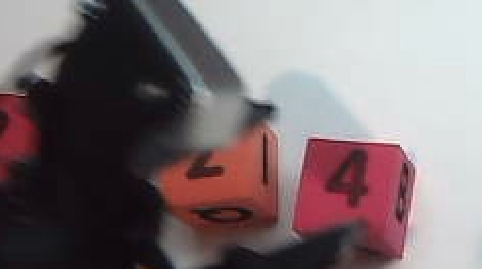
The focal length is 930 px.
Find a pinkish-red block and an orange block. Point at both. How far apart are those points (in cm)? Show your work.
Pinkish-red block: pixel (352, 182), depth ≈ 47.4 cm
Orange block: pixel (225, 188), depth ≈ 48.7 cm
Difference in the image plane ≈ 6.7 cm
Depth difference = 48.7 − 47.4 = 1.3 cm
Straight-line distance = √(difference in the image plane² + depth difference²) = √(6.7² + 1.3²) = 6.8 cm
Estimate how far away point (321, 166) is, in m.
0.480
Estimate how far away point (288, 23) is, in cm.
57.6
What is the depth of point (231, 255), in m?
0.333
